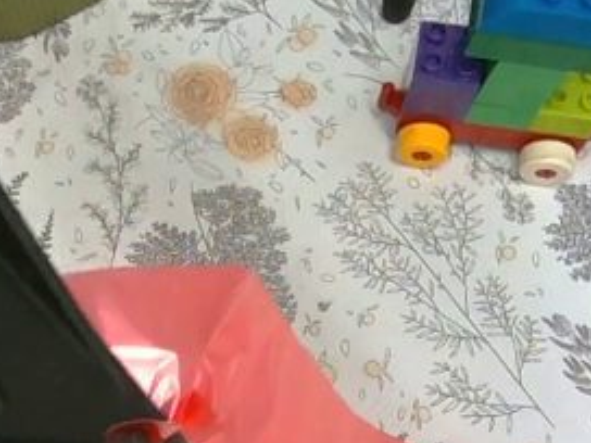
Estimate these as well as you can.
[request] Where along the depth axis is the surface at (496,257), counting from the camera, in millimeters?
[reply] 473
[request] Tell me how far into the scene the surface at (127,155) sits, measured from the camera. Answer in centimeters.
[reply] 48.4
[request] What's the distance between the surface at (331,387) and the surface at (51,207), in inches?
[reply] 7.2
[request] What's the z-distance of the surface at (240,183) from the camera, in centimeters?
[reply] 48.1
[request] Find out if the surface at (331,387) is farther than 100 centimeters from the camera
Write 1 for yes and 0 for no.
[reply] 0
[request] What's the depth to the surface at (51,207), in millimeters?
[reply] 468
